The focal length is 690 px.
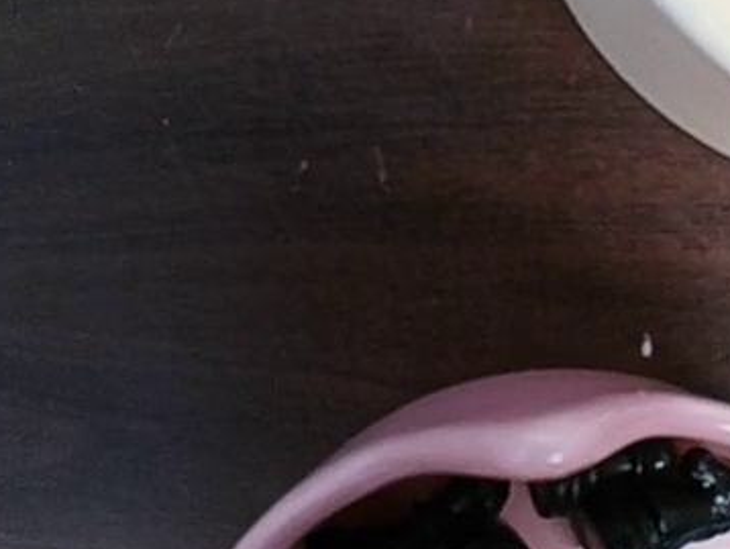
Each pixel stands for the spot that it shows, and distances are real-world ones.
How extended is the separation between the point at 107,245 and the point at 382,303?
58 millimetres

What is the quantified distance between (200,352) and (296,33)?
0.209ft

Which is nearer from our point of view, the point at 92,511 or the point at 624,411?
the point at 624,411

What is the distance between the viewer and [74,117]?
136mm

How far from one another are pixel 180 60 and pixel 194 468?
0.266 ft

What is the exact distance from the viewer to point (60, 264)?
0.137m

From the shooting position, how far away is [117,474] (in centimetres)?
13.6

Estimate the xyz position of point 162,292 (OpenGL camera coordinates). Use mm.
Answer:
(-40, -4, -133)

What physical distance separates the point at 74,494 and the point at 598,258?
12.0cm

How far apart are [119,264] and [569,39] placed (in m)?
0.098

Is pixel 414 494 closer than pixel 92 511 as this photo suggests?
Yes

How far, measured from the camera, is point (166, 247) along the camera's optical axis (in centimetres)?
13.2

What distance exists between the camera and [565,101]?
118 mm

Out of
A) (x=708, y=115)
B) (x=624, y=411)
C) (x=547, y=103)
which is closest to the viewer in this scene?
(x=624, y=411)

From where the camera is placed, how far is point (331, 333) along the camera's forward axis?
4.99 inches

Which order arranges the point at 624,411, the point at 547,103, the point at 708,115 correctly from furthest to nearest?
1. the point at 547,103
2. the point at 708,115
3. the point at 624,411

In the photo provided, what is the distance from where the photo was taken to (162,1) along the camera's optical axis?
132mm

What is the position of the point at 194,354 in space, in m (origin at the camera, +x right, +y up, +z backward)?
(-0.034, -0.016, -0.132)

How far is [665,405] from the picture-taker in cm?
7.4

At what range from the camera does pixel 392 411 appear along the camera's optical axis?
0.410ft

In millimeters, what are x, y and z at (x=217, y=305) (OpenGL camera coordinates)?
(-29, -6, -131)

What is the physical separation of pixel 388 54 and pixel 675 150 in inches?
2.23
